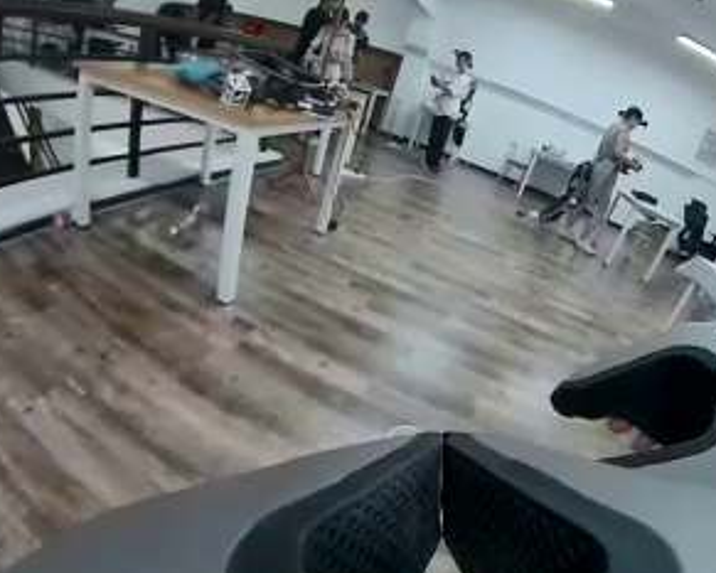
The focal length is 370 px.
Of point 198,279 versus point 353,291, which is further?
point 353,291

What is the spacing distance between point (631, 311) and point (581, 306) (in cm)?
61.3

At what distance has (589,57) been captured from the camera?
13.457 ft

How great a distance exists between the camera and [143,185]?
2.001 metres

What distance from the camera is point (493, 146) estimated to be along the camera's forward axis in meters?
5.132

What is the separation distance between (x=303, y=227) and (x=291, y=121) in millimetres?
997

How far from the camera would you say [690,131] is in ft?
12.851

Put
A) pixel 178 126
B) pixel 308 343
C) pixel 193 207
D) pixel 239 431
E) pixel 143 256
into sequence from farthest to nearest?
pixel 178 126, pixel 193 207, pixel 143 256, pixel 308 343, pixel 239 431

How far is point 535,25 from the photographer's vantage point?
4212 mm

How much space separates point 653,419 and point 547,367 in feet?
5.626

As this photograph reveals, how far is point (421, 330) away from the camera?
5.569ft

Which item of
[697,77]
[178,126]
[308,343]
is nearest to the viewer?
[308,343]

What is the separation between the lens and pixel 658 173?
4350 millimetres

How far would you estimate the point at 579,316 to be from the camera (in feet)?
7.232

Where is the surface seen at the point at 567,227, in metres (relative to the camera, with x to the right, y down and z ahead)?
(2.372, -0.660, 3.765)

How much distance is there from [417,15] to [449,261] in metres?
4.613

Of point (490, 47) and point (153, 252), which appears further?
point (490, 47)

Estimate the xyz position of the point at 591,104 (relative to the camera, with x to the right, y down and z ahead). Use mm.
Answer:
(3350, -2687, 4352)

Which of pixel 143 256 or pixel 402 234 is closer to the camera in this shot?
pixel 143 256

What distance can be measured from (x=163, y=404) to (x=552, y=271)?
2781 millimetres

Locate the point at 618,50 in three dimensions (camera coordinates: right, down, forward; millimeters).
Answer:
(3656, -3452, 3894)

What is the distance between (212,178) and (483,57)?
173.67 inches

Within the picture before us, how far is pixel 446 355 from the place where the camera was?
1.577 meters
